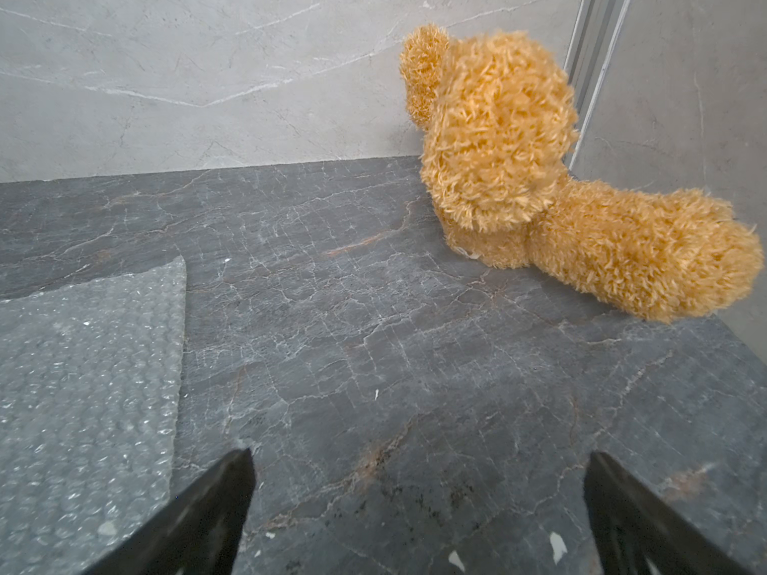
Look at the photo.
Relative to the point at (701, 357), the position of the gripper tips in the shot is lower.
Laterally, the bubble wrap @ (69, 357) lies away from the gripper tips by 22.7 centimeters to the left.
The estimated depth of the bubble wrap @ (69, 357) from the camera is 21.5 centimeters.
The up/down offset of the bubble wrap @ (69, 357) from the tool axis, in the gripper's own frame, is 5.3 centimeters down.
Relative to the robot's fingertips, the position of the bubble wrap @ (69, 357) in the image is higher.
